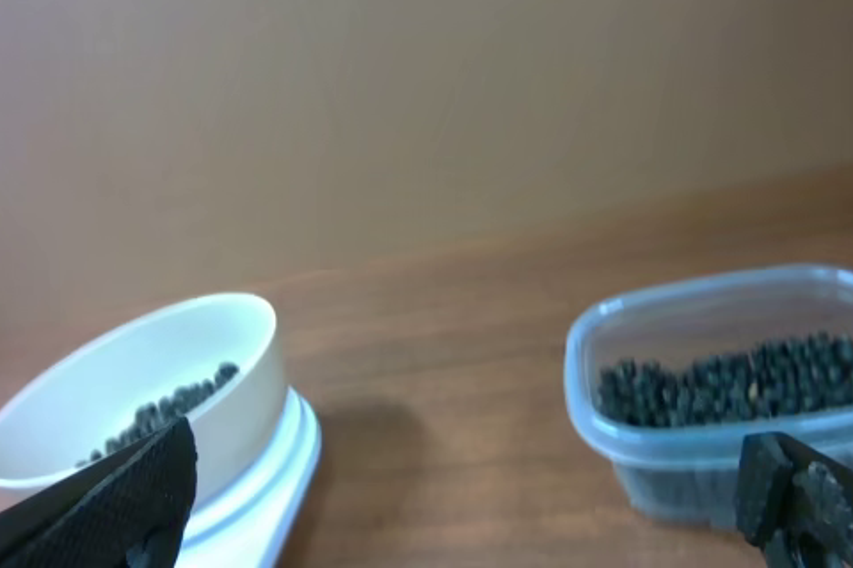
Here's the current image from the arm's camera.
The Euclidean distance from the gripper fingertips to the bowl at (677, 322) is 0.256 m.
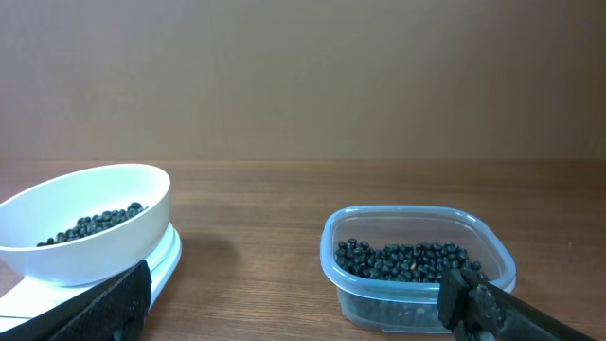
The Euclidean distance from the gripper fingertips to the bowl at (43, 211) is 0.386 m.
